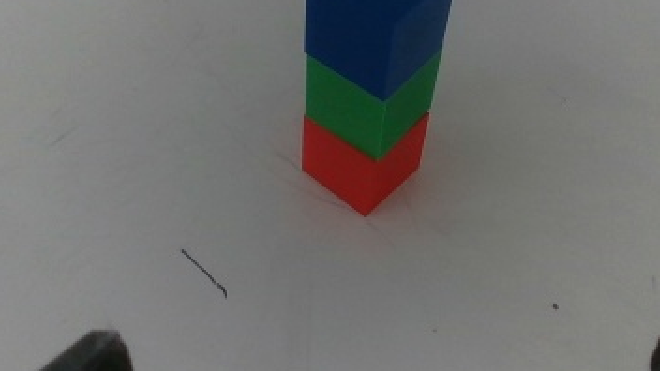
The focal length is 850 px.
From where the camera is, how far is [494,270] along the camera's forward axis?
466 millimetres

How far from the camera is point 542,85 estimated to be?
0.547 metres

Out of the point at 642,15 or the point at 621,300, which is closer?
the point at 621,300

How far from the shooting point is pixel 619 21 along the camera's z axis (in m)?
0.584

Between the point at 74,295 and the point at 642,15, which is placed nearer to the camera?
the point at 74,295

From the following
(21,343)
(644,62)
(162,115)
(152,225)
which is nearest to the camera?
(21,343)

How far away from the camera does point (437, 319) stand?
448 millimetres

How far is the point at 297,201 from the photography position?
1.592ft

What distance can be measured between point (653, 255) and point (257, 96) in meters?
0.251

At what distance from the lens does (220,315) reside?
443mm

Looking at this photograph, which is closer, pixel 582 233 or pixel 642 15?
pixel 582 233

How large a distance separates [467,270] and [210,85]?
19.7cm

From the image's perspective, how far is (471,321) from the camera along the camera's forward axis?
448 millimetres

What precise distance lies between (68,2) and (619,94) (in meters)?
0.368

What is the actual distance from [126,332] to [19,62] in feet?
0.664

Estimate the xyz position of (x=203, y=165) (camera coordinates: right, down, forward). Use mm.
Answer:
(-74, -12, 496)

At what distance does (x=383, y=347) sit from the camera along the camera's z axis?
17.18 inches

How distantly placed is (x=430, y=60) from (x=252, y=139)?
0.140 meters

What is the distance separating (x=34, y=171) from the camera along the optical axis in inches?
19.27

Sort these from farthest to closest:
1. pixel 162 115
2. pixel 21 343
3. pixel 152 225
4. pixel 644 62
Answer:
pixel 644 62
pixel 162 115
pixel 152 225
pixel 21 343

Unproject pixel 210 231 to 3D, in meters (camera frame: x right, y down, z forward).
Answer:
(-0.066, 0.025, 0.471)

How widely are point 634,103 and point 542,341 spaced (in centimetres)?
18.7

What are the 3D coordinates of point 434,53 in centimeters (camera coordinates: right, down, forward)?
(5.1, -6.4, 41.1)
